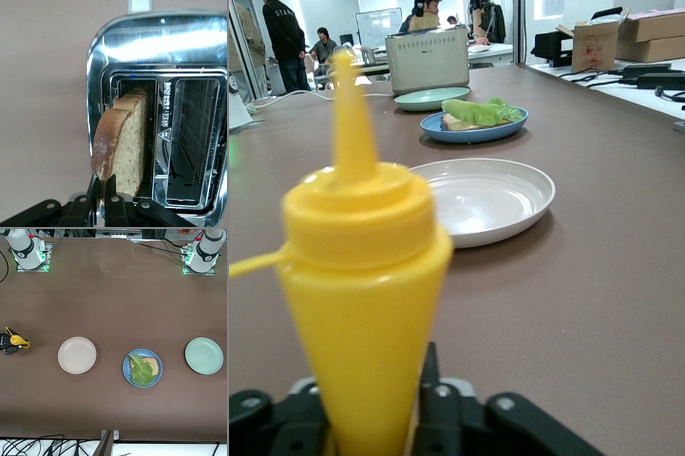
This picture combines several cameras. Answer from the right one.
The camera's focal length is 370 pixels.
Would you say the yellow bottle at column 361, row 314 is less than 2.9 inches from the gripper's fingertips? No.
